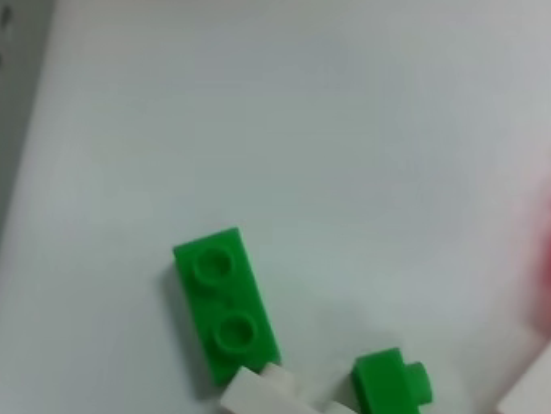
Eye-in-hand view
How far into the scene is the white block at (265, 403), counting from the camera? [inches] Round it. 8
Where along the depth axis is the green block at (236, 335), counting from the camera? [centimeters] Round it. 22
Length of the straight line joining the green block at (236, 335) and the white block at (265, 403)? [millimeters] 19
